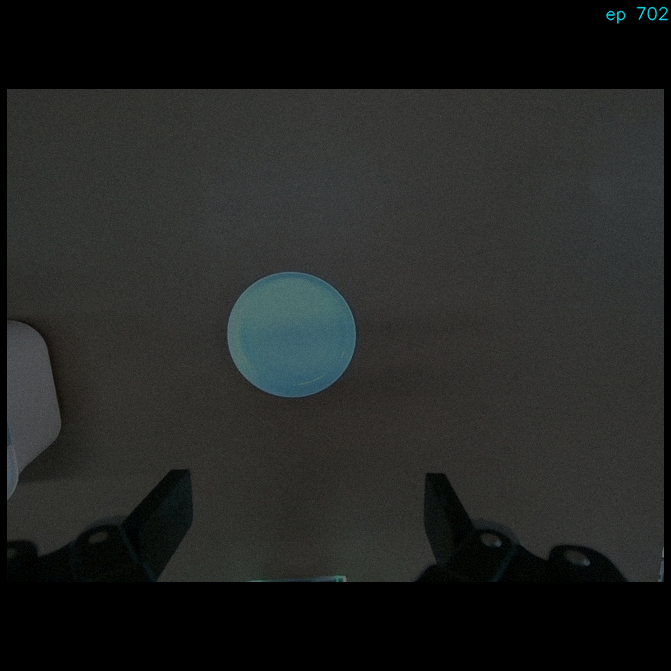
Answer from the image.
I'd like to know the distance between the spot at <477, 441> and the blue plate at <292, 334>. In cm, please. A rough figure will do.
Best guess: 35 cm.
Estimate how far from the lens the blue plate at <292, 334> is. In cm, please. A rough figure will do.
59 cm or so.
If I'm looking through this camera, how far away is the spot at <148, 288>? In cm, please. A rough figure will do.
57 cm or so.
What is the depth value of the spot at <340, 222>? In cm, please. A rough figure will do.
The camera is 56 cm from the spot at <340, 222>.
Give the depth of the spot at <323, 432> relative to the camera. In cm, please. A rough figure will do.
I'd say 62 cm.
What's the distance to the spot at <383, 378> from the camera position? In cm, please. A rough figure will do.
It's about 61 cm away.
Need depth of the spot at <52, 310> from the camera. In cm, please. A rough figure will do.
Roughly 56 cm.
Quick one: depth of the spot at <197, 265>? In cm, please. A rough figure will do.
I'd say 56 cm.
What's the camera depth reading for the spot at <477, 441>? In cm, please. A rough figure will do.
Estimated at 64 cm.
